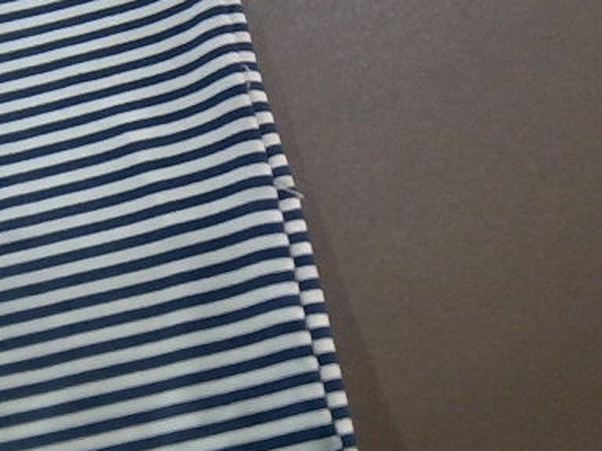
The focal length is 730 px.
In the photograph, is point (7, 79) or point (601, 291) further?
point (7, 79)

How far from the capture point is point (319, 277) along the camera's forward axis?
0.600 ft

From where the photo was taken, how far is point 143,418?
17.4cm

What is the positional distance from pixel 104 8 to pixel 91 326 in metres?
0.092

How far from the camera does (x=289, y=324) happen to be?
0.173 m

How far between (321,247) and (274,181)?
21 mm

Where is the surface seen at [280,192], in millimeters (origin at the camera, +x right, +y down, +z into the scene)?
(-5, -8, 186)

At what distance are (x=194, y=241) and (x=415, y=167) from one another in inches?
2.37

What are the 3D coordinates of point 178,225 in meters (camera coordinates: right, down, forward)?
(-0.032, 0.000, 0.187)

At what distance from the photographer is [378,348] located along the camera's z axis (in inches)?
6.93

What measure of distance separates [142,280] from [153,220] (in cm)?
1.6

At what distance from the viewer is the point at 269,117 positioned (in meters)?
0.193

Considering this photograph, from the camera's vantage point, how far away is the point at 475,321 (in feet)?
0.575

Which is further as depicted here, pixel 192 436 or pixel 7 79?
pixel 7 79

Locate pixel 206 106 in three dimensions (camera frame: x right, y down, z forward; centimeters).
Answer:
(-2.5, -3.2, 19.6)

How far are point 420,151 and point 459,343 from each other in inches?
1.99

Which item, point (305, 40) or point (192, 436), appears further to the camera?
point (305, 40)

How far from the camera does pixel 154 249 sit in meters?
0.187

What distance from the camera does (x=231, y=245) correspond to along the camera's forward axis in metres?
0.183

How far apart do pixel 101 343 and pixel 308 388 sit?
0.053 m

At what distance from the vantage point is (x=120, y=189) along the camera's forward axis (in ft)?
0.632
